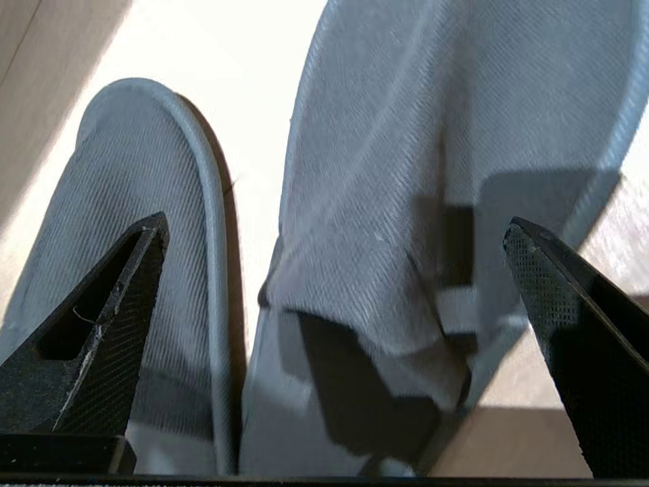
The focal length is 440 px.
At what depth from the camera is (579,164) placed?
116mm

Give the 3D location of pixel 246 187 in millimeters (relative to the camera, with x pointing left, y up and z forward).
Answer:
(35, 25, 193)

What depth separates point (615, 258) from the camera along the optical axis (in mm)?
130

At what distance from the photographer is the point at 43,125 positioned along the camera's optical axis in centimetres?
26.4

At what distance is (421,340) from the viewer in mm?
126

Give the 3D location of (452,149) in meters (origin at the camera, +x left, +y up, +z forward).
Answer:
(-0.036, 0.026, 0.124)

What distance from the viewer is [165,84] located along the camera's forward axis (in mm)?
212

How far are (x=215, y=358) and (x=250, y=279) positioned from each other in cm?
3.9

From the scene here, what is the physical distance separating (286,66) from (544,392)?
6.00 inches

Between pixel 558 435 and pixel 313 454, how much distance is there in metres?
0.079

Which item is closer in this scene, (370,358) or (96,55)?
(370,358)

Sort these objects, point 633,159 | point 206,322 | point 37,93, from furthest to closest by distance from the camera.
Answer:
1. point 37,93
2. point 206,322
3. point 633,159

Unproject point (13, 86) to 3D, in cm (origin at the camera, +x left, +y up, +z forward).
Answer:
(20.7, 10.4, 27.9)

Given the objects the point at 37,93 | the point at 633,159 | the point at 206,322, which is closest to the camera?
the point at 633,159

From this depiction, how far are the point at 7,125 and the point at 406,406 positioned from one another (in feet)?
1.014

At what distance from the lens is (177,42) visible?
0.208 meters

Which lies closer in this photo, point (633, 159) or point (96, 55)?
point (633, 159)

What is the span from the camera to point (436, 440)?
0.480ft

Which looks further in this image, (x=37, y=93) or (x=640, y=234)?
(x=37, y=93)

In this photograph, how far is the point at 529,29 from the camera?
117 mm

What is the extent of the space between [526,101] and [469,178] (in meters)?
0.025

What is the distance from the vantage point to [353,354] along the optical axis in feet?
0.467

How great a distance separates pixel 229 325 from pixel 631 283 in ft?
0.493
